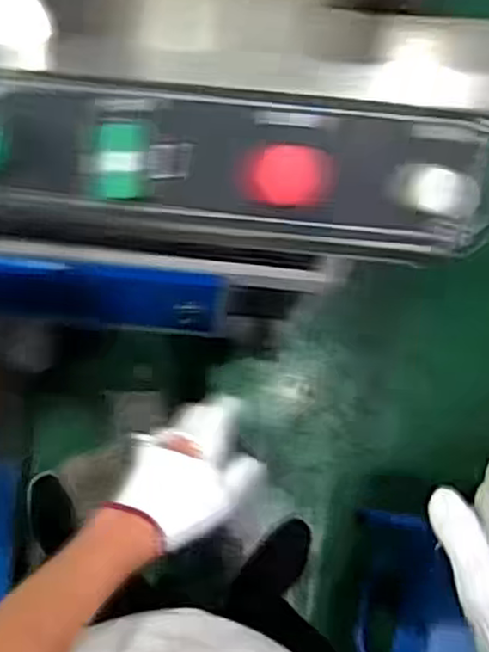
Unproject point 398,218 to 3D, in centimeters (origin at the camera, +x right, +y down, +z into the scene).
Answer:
(11.3, -7.7, 55.0)

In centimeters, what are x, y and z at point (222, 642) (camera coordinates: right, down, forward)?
(-1.6, 24.5, 50.4)

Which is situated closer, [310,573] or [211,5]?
[211,5]

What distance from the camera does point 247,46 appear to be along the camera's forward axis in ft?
1.833

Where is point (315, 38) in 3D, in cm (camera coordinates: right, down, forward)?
(4.9, -20.6, 55.2)

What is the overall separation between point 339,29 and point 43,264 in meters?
0.527

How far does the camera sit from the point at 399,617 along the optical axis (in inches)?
48.93

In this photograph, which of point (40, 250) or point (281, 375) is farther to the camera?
point (281, 375)

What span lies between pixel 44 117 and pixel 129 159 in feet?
0.304

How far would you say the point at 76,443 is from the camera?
133.5 centimetres

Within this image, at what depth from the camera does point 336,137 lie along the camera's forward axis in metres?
0.531

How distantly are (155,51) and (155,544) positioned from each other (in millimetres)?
376

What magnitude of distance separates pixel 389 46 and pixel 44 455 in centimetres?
103.1

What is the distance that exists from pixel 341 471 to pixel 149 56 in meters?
1.026

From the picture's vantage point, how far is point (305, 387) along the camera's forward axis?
1432mm

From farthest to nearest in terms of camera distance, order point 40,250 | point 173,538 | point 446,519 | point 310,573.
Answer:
point 310,573, point 40,250, point 173,538, point 446,519

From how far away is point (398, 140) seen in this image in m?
0.537

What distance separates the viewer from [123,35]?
0.551 metres

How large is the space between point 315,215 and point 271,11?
0.492ft

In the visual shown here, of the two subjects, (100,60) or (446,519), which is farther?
(100,60)

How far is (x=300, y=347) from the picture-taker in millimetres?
1439

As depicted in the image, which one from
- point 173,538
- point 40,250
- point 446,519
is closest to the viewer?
point 446,519

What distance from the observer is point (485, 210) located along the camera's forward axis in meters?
0.547
